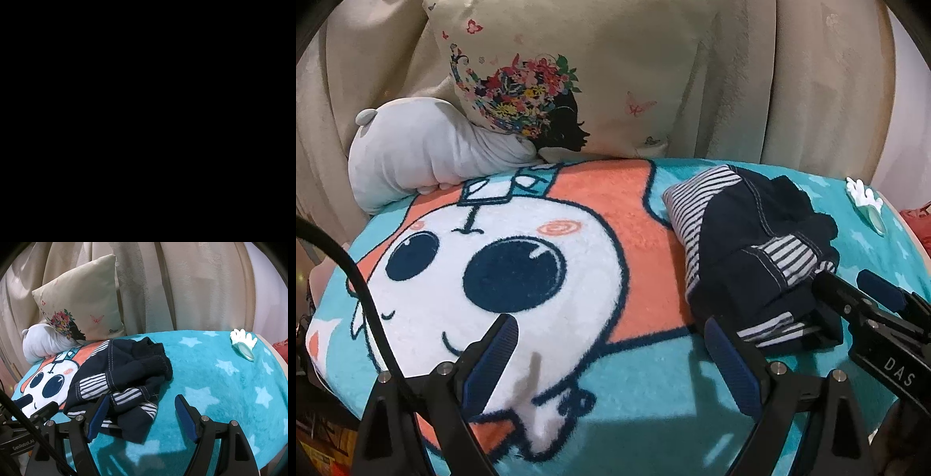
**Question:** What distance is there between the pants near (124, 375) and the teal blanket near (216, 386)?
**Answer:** 0.155 m

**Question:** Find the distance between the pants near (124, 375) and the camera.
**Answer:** 0.136 m

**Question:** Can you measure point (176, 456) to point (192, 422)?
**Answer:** 0.074 m

